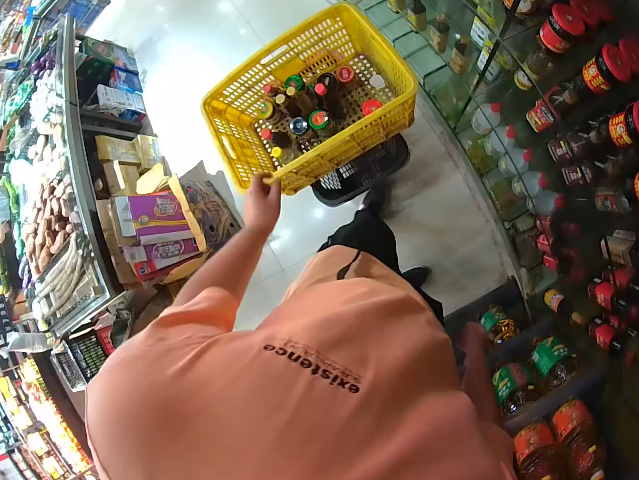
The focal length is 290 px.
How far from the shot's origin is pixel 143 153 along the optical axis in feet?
5.58

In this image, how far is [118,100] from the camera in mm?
1685

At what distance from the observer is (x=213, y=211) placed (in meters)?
1.54

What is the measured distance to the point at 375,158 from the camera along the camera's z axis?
4.645 feet

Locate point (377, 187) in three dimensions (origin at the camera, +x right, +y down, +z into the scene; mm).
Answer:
(290, -258, 1413)

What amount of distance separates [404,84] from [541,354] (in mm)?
967

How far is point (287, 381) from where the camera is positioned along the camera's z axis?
0.21m

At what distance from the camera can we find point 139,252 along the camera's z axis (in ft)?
3.77

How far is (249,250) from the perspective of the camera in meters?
0.53

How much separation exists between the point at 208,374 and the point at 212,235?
133.8 cm

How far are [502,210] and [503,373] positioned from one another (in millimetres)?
651

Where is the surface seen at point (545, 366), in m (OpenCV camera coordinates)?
(0.735, 0.408, 0.658)

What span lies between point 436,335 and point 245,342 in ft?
0.96

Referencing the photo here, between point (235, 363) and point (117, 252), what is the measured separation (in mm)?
1244

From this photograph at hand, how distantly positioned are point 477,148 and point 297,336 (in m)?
1.16

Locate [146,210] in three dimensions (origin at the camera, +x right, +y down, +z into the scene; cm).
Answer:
(-82.7, -13.9, 122.1)

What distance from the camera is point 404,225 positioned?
1503 millimetres

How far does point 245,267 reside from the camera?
20.47 inches
